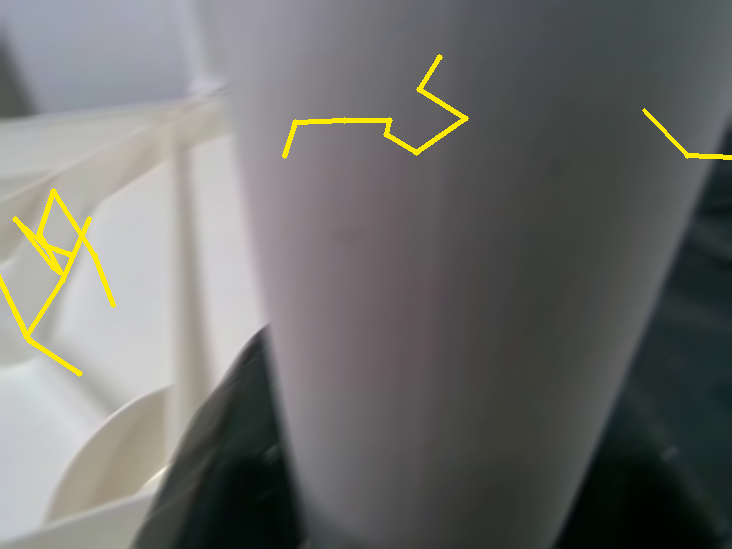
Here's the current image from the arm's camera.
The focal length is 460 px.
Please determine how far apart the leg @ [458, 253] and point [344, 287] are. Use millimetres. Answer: Approximately 13 millimetres
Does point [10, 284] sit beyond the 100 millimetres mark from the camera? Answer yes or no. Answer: Yes
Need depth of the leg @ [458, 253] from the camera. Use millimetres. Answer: Approximately 48 millimetres
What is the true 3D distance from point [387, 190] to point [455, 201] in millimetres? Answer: Approximately 7 millimetres
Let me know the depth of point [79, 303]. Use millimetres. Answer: Approximately 188 millimetres
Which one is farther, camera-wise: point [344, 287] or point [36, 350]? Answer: Point [36, 350]
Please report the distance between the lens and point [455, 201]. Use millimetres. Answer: Approximately 46 millimetres
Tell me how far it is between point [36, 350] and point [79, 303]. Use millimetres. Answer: Approximately 28 millimetres
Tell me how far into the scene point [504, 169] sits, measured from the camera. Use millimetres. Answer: Approximately 44 millimetres
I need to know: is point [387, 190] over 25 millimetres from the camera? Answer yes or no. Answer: Yes
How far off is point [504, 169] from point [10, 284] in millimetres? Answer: Approximately 224 millimetres
